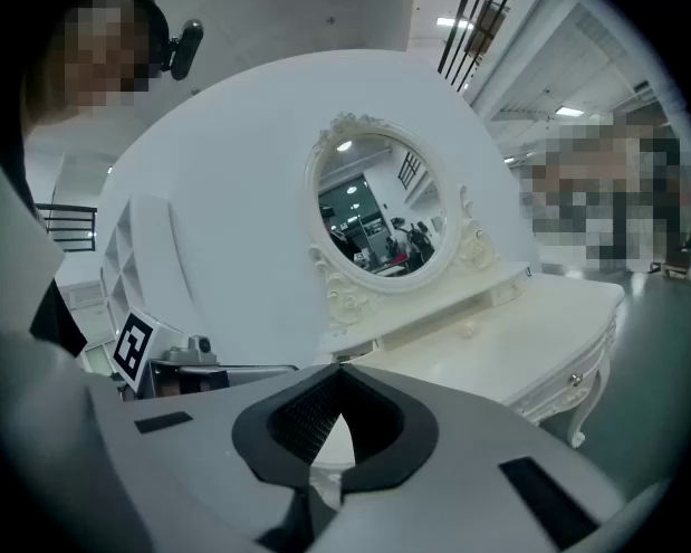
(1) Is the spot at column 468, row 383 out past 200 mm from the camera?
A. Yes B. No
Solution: A
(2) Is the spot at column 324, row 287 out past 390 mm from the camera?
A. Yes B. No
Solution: A
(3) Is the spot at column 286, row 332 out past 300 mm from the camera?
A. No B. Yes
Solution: B
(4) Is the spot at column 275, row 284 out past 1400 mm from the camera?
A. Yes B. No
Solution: B
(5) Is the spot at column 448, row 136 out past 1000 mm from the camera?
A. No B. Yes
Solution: A
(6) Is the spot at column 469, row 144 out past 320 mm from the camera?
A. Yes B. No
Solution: A
